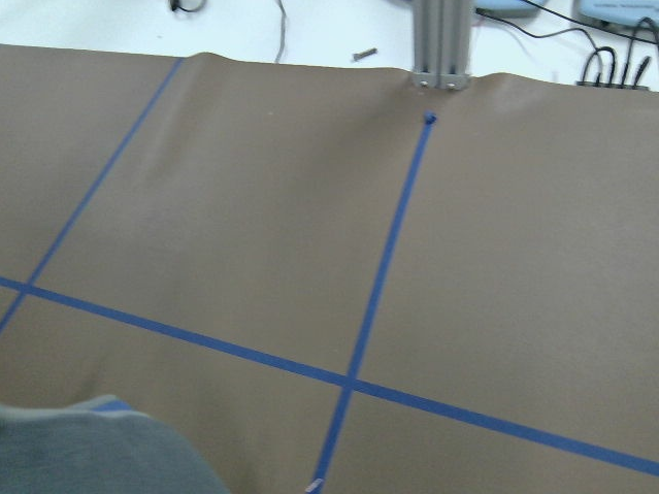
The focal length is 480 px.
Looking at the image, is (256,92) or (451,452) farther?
(256,92)

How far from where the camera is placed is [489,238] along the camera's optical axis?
478mm

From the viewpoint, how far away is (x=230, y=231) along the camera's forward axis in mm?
544

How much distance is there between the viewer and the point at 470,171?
0.522m

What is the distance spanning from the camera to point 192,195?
1.912 ft

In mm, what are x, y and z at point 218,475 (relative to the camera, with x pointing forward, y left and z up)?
(414, 96, -198)

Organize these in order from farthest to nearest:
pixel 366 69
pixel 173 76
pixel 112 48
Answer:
pixel 112 48 → pixel 173 76 → pixel 366 69

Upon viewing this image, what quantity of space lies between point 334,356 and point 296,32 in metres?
0.661

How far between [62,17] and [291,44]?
23.43 inches

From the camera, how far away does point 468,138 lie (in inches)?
21.49

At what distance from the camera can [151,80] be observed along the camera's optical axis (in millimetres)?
716

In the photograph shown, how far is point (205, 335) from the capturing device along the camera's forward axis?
48.4 centimetres

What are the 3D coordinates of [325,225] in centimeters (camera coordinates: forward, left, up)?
(52.4, 0.5, 2.4)

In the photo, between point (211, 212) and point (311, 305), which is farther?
point (211, 212)

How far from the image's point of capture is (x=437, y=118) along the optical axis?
57.0 cm

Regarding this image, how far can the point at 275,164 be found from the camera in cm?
58.2

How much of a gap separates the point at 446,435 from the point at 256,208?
313 millimetres

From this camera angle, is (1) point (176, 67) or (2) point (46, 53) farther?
(2) point (46, 53)

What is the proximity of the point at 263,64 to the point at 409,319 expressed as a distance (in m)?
0.438

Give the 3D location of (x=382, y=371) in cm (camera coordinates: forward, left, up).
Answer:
(43.2, -4.8, -11.3)

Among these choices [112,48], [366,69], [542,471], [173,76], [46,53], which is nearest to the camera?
[542,471]

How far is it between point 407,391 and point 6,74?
83.7 cm

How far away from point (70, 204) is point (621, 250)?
2.076 feet
